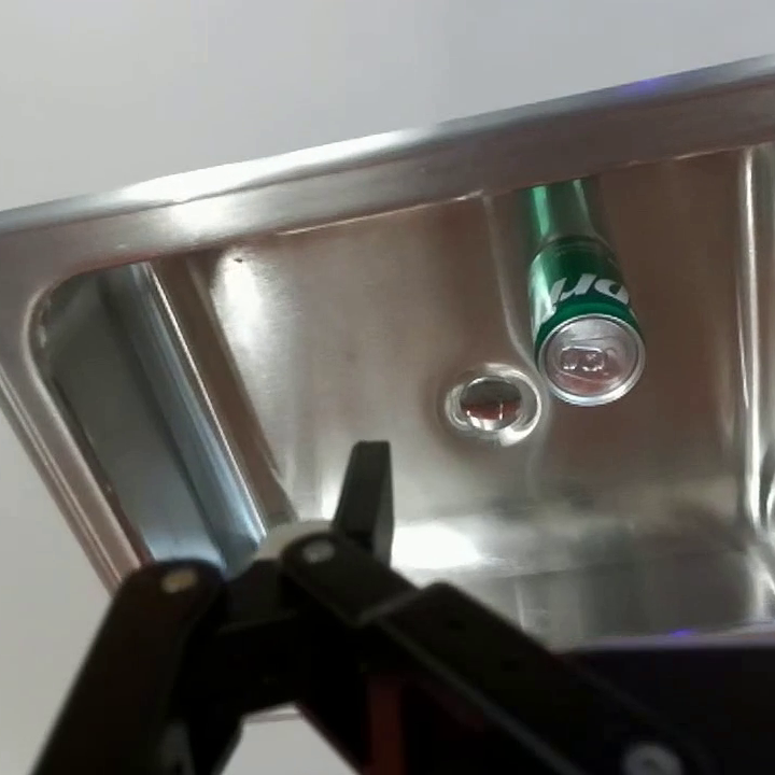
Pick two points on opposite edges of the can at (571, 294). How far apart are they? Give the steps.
Physical size ≈ 5.4 cm
Opposite edges: (531, 307), (623, 279)
Size in pixels = √((623 − 531)² + (307 − 279)²) = 96 px
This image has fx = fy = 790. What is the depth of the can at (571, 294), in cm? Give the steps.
Distance = focal length × physical size / size in pixels = 790 × 5.4 / 96 = 44.4 cm
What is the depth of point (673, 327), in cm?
49.3
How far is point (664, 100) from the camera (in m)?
0.325
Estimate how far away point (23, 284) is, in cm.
37.7
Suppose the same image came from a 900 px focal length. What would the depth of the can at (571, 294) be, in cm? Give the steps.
Distance = focal length × physical size / size in pixels = 900 × 5.4 / 96 = 50.6 cm
